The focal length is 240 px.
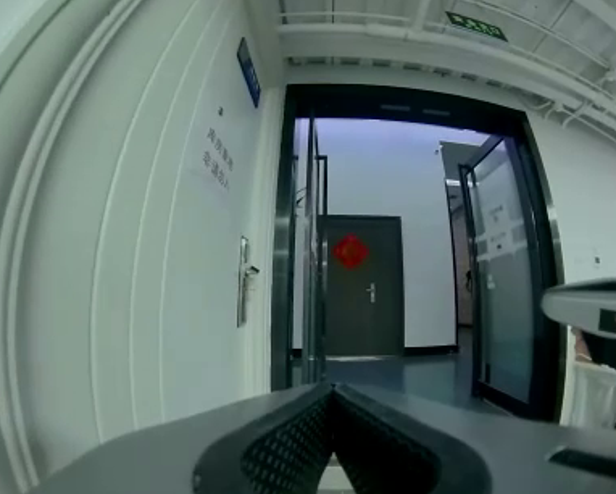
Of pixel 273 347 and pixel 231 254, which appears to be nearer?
pixel 231 254

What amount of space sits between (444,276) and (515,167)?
95.44 inches

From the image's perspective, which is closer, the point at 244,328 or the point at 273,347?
the point at 244,328

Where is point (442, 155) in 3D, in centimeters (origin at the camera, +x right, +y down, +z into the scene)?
(243.0, -170.3, 394.1)

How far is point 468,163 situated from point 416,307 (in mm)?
2236

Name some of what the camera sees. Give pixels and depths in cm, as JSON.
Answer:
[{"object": "dark door", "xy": [360, 291], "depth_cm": 353.8}]

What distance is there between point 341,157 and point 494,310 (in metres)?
3.313

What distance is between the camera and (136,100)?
320mm

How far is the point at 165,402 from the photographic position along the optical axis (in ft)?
1.240

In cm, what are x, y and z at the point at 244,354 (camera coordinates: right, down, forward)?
(-24.0, 39.4, 84.4)

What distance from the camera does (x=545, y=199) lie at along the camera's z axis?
1.195 meters

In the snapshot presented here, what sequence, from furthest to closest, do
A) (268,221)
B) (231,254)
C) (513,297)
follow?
(513,297) → (268,221) → (231,254)

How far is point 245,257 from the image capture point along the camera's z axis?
883mm

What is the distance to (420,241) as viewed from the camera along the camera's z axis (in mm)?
3614

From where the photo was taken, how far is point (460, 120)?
152.7 centimetres

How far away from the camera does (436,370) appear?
2.470 meters

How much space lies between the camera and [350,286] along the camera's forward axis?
356.9 cm

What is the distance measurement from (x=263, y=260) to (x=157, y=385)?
2.091 ft
